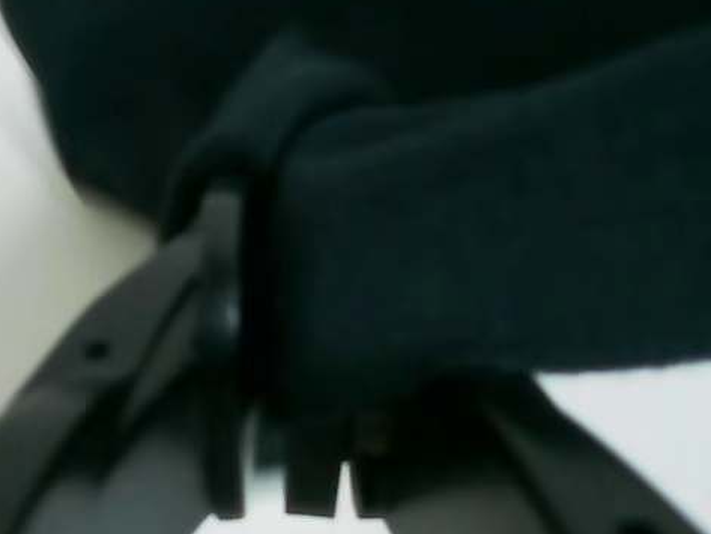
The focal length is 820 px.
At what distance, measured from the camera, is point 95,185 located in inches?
10.68

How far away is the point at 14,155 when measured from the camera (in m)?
0.29

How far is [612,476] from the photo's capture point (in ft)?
0.24

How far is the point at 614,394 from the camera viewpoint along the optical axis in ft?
0.72

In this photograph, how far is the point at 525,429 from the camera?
7.7cm

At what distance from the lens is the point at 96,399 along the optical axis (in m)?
0.08

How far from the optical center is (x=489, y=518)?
3.01 inches

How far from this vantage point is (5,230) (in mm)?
284
